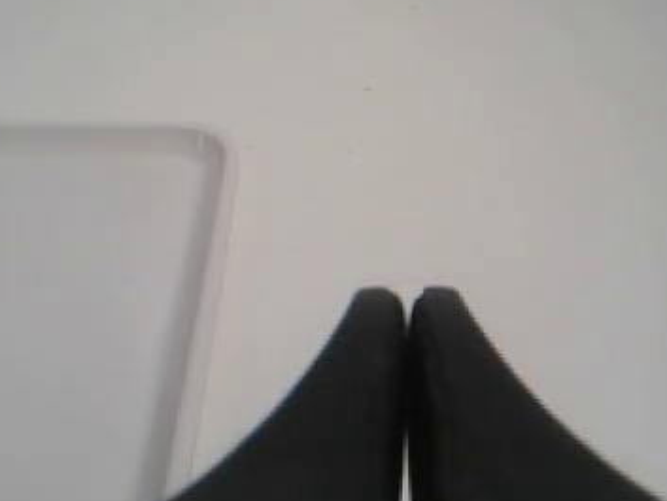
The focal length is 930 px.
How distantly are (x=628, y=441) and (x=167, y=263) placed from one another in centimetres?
20.0

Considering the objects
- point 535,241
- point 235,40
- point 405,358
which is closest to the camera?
point 405,358

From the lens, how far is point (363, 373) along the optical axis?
9.4 cm

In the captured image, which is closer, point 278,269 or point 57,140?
point 278,269

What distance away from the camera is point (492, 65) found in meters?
0.546

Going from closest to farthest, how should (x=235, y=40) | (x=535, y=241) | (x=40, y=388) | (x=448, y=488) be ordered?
1. (x=448, y=488)
2. (x=40, y=388)
3. (x=535, y=241)
4. (x=235, y=40)

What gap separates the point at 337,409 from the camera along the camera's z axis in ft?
0.287

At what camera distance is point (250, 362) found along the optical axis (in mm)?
366

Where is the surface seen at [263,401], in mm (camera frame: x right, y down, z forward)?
(-25, 54, 351)

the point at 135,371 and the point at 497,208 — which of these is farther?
the point at 497,208

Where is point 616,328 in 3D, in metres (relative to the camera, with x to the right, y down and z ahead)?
(0.116, 0.032, 0.381)

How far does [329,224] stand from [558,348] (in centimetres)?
12.0

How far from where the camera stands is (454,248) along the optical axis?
418 mm

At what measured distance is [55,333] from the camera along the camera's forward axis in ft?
1.235

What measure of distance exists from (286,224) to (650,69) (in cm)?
26.1

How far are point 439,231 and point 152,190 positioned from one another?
137 millimetres

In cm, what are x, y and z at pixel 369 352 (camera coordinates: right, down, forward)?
(0.4, 1.1, 9.9)

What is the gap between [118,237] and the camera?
421mm

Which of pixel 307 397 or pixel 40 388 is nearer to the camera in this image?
pixel 307 397

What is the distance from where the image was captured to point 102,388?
35.6 cm

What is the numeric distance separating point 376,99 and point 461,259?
140 mm

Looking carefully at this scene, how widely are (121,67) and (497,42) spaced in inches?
8.99

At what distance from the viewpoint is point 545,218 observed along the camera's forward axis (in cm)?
43.5
